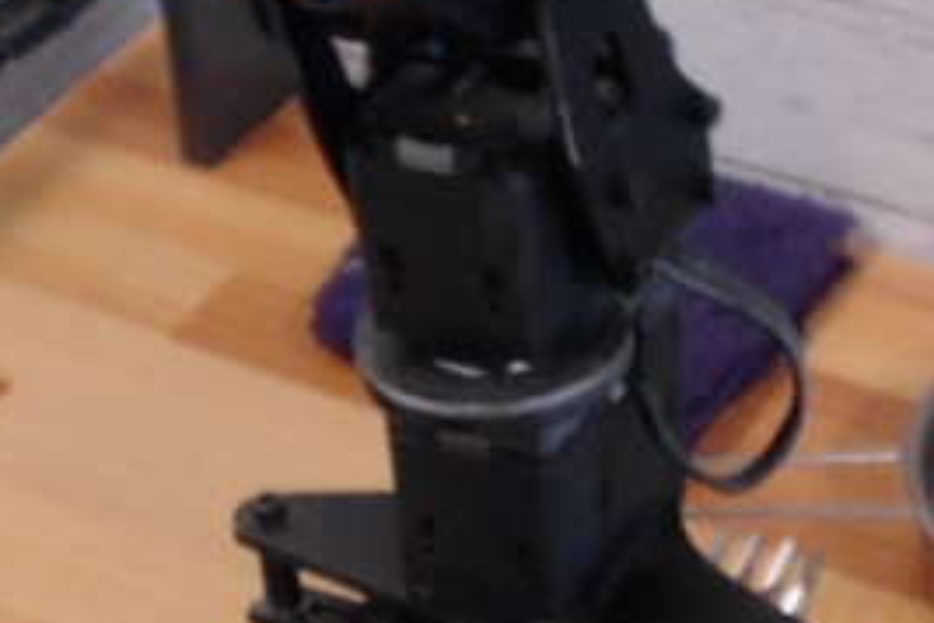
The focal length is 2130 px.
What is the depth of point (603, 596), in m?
0.33
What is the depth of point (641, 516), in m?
0.34
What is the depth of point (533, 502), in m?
0.31
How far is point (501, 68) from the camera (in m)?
0.30
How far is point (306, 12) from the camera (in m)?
0.28
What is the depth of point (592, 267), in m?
0.29
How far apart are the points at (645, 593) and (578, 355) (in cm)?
4.6
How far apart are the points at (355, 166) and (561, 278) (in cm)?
3.2
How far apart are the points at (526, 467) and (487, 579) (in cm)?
2.4
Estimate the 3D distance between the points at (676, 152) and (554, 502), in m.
0.05
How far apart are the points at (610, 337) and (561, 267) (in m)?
0.02
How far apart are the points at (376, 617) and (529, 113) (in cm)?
9.6
